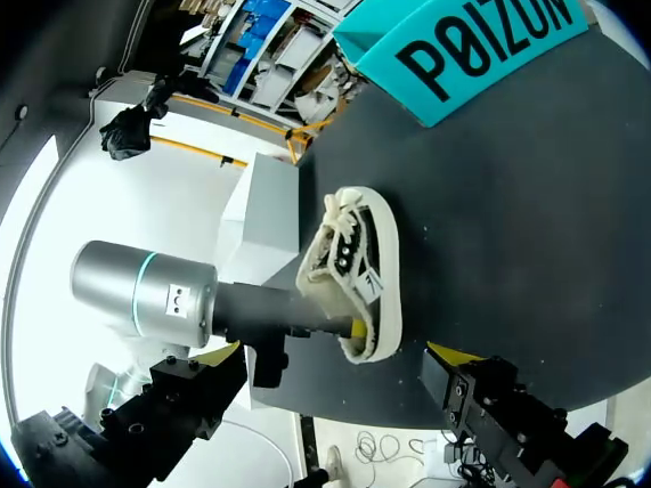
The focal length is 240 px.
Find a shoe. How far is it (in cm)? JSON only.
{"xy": [350, 266], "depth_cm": 28.9}
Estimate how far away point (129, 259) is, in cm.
18.2
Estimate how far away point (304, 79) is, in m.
2.028
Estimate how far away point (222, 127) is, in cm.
178.0
